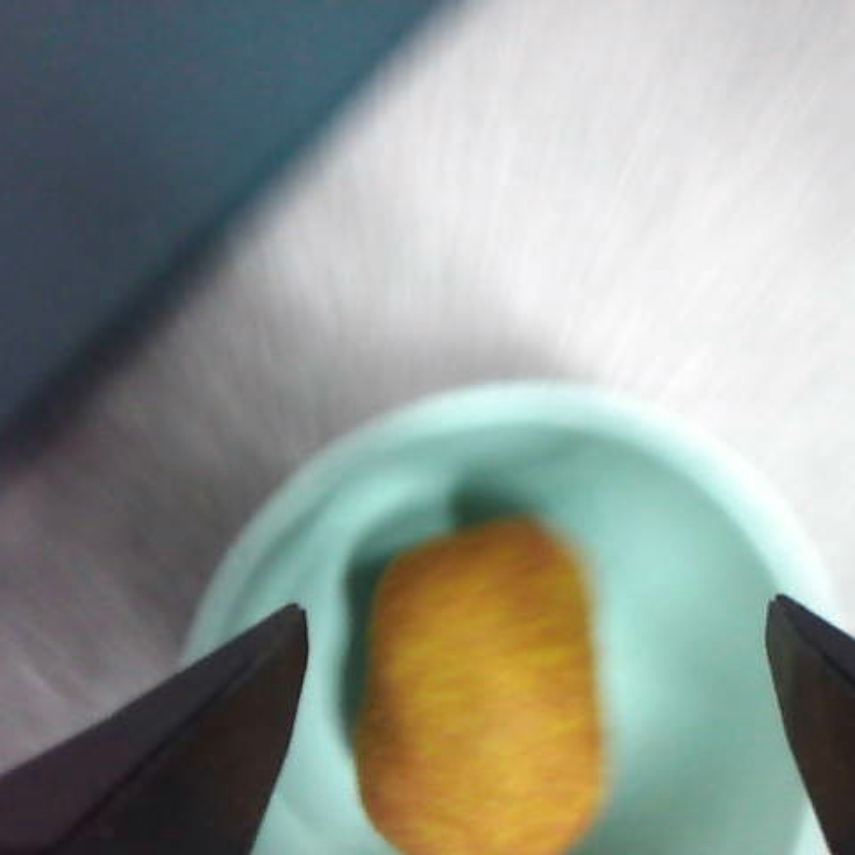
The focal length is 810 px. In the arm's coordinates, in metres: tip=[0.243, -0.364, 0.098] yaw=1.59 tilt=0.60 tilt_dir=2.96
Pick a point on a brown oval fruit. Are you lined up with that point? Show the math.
Brown oval fruit: at (485, 686)
Spot straight below the gripper: (522, 621)
Offset right in the picture ≈ -0.006 m
Offset up in the picture ≈ -0.012 m
Picture right, in the arm's axes = (cos(yaw), sin(yaw)) = (cos(1.59), sin(1.59)) = (-0.019, 1.000)
Picture up, in the arm's axes = (-sin(yaw), cos(yaw)) = (-1.000, -0.019)
Move = offset right · picture right + offset up · picture up = -0.006 · (-0.019, 1.000) + (-0.012) · (-1.000, -0.019) = (0.012, -0.006) m
New position = tip + move = (0.243, -0.364) + (0.012, -0.006) = (0.255, -0.370) m
Length of the move = √(0.012² + (-0.006)²) = 0.013 m
Lined up (within 0.02 m)? 0.013 < 0.02, so yes
